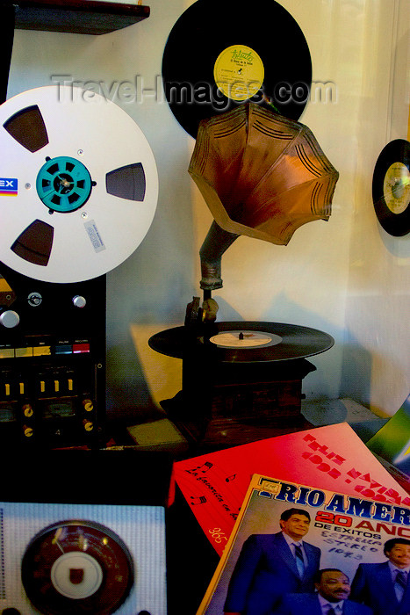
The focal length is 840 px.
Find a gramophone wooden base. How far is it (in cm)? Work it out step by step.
Location: (240, 403)
Edges: (169, 416), (300, 391)
Size in the image = √((300 - 169)² + (416 - 391)²) = 133 px
Actual size ≈ 20.7 cm
Depth = focal length · actual size / size in the image = 840 · 20.7 / 133 = 130.7 cm
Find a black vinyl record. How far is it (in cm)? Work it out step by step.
Location: (238, 354)
Edges: (148, 342), (333, 342)
Size in the image = 333 - 148 = 185 px
Actual size ≈ 29.8 cm
Depth = focal length · actual size / size in the image = 840 · 29.8 / 185 = 135.3 cm
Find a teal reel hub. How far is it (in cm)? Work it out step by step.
Location: (63, 184)
Edges: (58, 156), (69, 211)
Size in the image = √((69 - 58)² + (211 - 156)²) = 56 px
Actual size ≈ 7.8 cm
Depth = focal length · actual size / size in the image = 840 · 7.8 / 56 = 117.0 cm
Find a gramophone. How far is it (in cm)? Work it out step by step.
Location: (265, 207)
Edges: (228, 442), (265, 110)
Size in the image = √((265 - 228)² + (442 - 110)²) = 334 px
Actual size ≈ 55.6 cm
Depth = focal length · actual size / size in the image = 840 · 55.6 / 334 = 139.8 cm
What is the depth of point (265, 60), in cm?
159.0
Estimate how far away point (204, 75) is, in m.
1.551
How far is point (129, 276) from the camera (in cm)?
155.9
